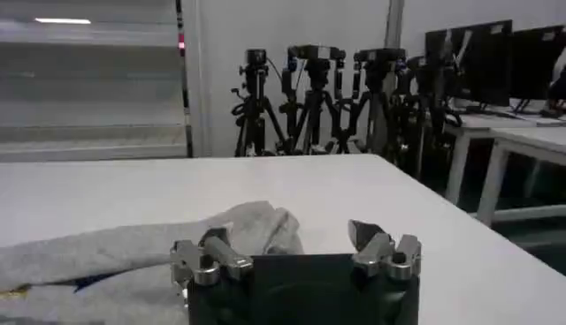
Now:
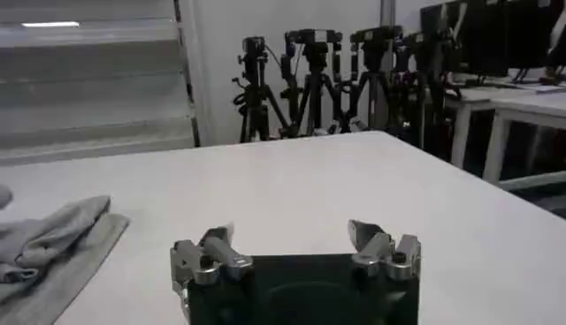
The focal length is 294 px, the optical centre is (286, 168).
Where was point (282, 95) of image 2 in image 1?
[281, 109]
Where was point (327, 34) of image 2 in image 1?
[331, 51]
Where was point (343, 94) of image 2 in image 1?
[343, 111]
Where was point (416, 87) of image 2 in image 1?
[416, 111]
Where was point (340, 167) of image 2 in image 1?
[329, 191]
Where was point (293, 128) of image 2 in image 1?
[290, 143]
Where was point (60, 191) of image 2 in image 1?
[33, 195]
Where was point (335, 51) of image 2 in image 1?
[338, 68]
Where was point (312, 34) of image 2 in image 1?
[315, 50]
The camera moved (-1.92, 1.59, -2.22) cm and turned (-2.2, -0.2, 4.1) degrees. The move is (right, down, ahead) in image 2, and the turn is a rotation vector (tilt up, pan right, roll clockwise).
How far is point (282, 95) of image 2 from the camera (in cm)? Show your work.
In image 1: (281, 109)
Lens distortion: small
With the camera's turn undone = (281, 109) rotated by (2.2, 0.2, -4.1) degrees = (277, 98)
Disparity in x = 277 - 282 = -5 px, too small to triangulate
Depth by eye ≈ 119.2 cm
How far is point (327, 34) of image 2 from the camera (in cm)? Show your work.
In image 1: (331, 51)
Lens distortion: small
With the camera's turn undone = (331, 51) rotated by (2.2, 0.2, -4.1) degrees = (324, 35)
Disparity in x = 324 - 327 = -3 px, too small to triangulate
Depth by eye ≈ 121.7 cm
